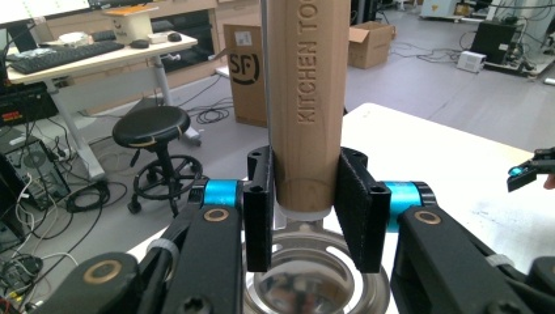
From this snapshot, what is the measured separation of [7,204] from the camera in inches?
48.64

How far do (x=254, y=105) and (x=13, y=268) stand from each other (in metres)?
1.430

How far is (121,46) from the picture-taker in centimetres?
139.3

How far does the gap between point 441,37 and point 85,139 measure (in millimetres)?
4374

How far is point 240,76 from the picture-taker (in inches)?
72.75

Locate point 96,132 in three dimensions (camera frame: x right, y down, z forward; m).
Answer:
(-1.271, -0.171, 1.976)

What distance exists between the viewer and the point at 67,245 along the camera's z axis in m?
1.215

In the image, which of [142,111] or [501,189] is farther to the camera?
[142,111]

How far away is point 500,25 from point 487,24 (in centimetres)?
10.6

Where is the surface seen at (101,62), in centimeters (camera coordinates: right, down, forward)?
(-79.0, -42.6, 126.4)

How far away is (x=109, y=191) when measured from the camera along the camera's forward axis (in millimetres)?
1469

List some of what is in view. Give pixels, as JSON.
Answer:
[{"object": "wooden handle", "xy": [308, 97]}]

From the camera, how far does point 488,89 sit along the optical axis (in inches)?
97.45

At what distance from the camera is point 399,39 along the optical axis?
151.30 inches

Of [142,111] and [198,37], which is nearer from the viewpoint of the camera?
[142,111]

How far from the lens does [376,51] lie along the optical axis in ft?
9.648

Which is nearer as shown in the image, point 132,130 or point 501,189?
point 501,189

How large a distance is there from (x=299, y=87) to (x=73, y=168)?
76.10 inches
